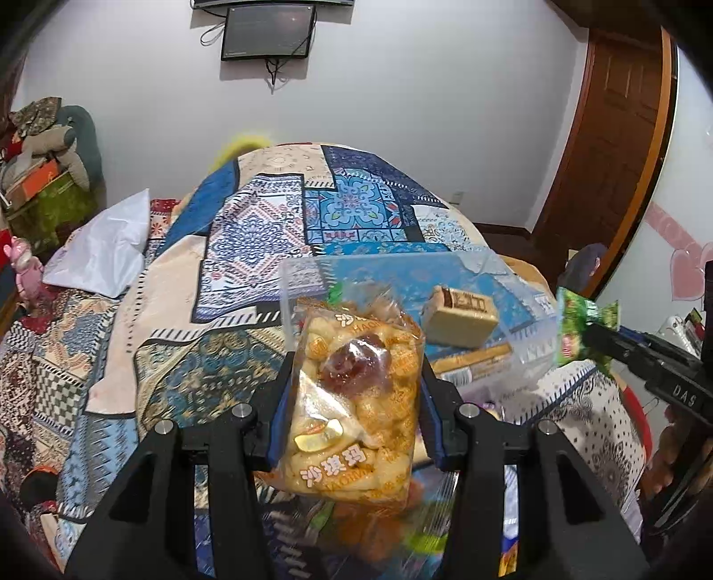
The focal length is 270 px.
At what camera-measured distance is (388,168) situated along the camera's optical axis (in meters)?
0.65

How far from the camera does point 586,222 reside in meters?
1.38

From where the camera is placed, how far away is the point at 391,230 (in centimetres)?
52.0

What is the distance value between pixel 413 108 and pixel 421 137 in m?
0.18

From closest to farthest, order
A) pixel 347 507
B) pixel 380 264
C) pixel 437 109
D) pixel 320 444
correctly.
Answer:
pixel 320 444, pixel 347 507, pixel 380 264, pixel 437 109

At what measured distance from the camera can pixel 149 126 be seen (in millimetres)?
877

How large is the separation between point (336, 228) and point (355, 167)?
18.2cm

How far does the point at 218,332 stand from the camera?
26.0 cm

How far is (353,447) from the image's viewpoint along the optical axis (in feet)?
0.24

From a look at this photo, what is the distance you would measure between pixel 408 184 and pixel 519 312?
42.9 cm

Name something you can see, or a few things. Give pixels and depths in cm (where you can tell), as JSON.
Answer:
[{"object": "wall-mounted screen", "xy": [267, 31]}, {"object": "yellow sachima packet", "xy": [356, 401], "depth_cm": 8.2}, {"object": "patchwork bedspread", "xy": [267, 232], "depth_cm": 44.6}, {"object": "clear plastic bin", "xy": [526, 338]}, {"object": "white pillow", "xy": [103, 249]}, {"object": "tan wrapped cake", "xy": [459, 319], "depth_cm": 25.1}]

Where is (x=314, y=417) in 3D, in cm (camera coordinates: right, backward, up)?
(-1.3, -7.9, -4.1)

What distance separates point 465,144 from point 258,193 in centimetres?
144.4

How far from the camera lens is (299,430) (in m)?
0.08

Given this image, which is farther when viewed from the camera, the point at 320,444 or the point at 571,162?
the point at 571,162

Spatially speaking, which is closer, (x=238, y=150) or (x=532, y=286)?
(x=532, y=286)

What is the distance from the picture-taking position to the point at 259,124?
109.2cm

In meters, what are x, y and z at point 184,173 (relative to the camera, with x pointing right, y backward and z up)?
(-0.896, -1.121, 0.595)
